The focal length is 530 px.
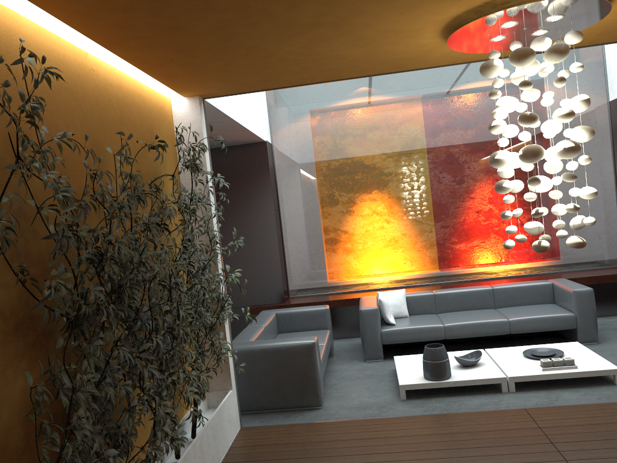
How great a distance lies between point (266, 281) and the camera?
25.9 feet

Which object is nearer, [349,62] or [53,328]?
[53,328]

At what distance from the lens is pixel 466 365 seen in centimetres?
542

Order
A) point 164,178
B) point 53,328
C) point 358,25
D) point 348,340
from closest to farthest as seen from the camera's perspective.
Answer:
point 53,328 → point 358,25 → point 164,178 → point 348,340

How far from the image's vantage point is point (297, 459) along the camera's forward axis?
161 inches

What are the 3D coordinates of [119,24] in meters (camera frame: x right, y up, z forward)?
(-1.02, 1.12, 2.89)

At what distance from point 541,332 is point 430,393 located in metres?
2.59

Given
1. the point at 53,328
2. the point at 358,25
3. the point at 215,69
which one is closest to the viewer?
the point at 53,328

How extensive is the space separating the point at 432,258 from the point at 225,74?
501 cm

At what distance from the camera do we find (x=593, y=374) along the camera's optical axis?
4.93 metres

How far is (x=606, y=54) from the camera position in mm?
7689

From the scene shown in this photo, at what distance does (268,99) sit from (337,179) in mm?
1637

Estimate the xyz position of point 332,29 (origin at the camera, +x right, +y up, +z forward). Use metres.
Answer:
(0.15, 1.26, 3.35)

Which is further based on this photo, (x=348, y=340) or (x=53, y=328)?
(x=348, y=340)

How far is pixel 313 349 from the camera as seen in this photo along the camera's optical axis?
5.10 m

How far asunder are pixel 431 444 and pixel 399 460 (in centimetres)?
34

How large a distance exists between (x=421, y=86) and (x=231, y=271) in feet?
13.0

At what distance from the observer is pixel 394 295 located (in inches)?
276

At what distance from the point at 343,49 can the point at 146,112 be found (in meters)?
1.56

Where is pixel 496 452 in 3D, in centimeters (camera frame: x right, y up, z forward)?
(136, -160, 386)

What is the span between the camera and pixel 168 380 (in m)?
2.74

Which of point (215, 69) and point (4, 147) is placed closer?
point (4, 147)

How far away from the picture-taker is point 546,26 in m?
3.53
